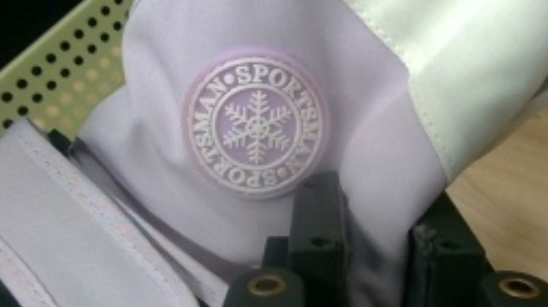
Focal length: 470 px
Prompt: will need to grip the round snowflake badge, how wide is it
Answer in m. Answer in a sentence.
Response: To grasp the round snowflake badge, the gripper must open about 0.027 metres.

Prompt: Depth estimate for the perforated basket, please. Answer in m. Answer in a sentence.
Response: The estimated depth of the perforated basket from the camera is 0.387 metres.

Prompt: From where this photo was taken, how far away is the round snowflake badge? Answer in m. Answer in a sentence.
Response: The camera's distance to the round snowflake badge comes out to 0.090 metres.

